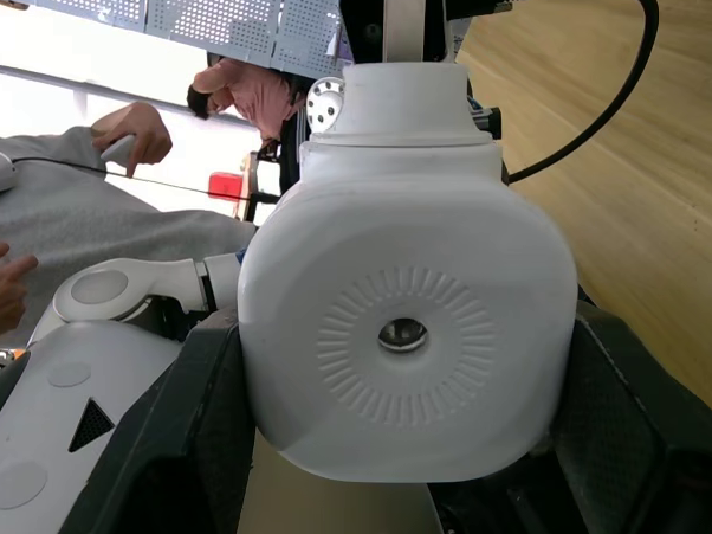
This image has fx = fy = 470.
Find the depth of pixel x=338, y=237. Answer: I'd say 72 millimeters.
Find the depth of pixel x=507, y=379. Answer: I'd say 79 millimeters.
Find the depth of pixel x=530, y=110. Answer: I'd say 507 millimeters.
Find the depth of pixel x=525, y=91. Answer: I'd say 521 millimeters.
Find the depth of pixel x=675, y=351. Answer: I'd say 313 millimeters.
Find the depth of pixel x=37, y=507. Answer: I'd say 182 millimeters.
